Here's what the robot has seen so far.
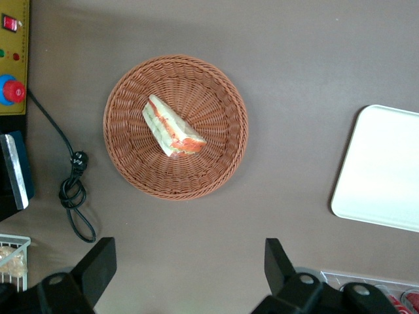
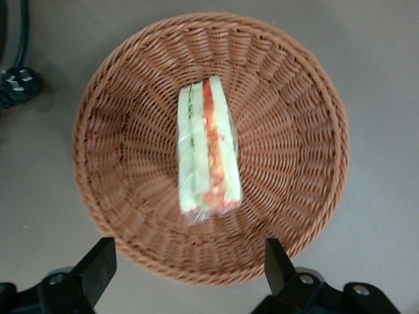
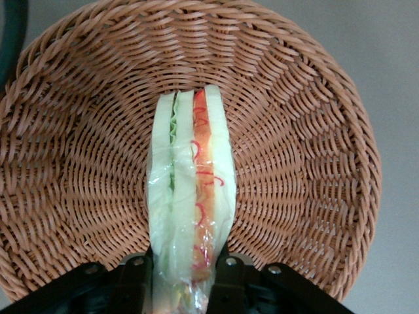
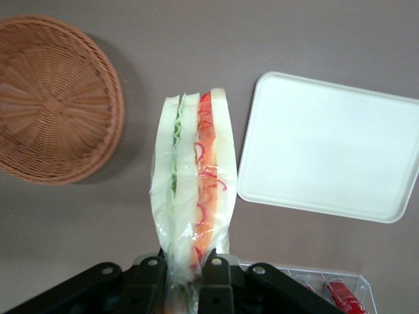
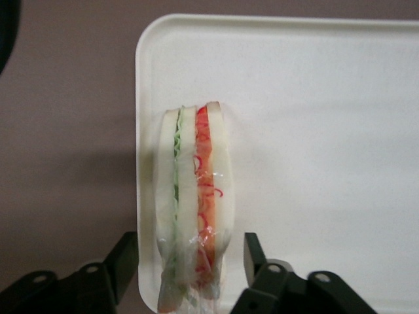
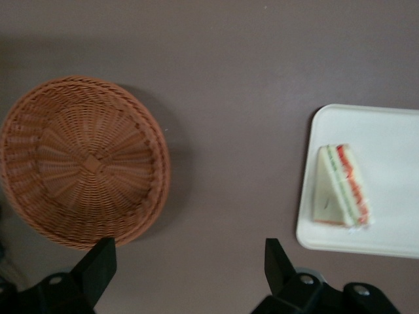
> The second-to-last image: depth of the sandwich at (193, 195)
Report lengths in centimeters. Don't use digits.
Sixteen centimetres.
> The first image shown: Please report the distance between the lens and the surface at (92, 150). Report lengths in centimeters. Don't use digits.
Fifty-eight centimetres.
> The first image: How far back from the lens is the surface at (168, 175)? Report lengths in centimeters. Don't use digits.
Fifty-seven centimetres.
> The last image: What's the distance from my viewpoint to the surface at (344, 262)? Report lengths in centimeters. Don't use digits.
Forty-nine centimetres.
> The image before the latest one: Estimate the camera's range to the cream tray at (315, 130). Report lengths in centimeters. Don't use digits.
Twenty-two centimetres.
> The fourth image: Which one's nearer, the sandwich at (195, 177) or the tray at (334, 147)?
The sandwich.
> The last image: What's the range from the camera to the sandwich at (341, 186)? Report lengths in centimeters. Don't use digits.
Forty-two centimetres.
